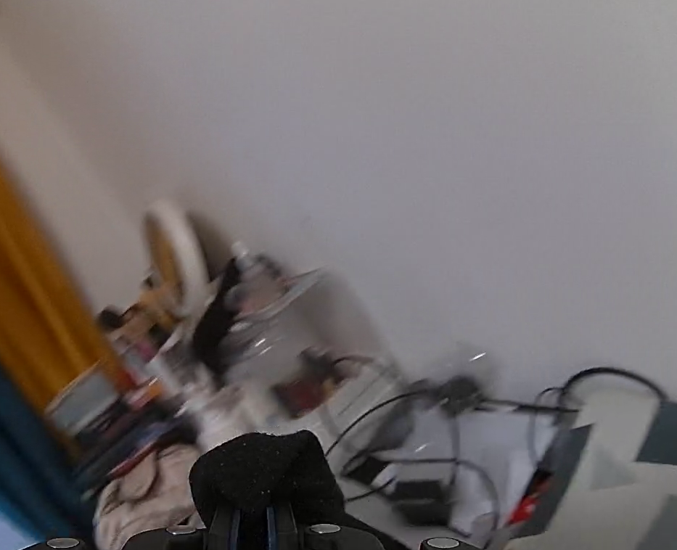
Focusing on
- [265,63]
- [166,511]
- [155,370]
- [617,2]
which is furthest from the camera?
[155,370]

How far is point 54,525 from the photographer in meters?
1.073

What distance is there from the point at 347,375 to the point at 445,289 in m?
0.223

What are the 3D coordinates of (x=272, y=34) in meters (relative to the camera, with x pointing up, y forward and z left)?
(0.285, 0.595, 0.066)

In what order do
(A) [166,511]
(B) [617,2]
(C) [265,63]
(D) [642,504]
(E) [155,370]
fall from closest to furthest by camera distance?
(B) [617,2]
(D) [642,504]
(C) [265,63]
(A) [166,511]
(E) [155,370]

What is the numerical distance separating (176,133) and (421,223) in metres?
0.453

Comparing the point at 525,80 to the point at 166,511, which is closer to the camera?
the point at 525,80

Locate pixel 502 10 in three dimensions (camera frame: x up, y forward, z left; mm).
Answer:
(225, 408, -143)

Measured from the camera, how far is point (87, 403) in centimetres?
115.1

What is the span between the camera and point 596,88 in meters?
0.395

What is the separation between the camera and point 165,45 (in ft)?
2.405

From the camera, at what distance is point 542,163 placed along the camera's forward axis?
478 millimetres

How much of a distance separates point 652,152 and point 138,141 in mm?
849

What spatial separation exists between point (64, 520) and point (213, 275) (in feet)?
2.317

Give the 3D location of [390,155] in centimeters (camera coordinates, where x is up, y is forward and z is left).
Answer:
(13.4, 60.1, -6.0)

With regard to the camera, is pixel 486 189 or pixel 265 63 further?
pixel 265 63

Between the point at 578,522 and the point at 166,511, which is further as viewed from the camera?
the point at 166,511

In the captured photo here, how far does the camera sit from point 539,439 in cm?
58.6

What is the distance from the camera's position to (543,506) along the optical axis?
498 mm

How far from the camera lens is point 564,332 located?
0.572m

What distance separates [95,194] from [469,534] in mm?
1071

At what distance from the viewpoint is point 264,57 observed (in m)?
0.627

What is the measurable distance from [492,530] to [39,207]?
48.47 inches
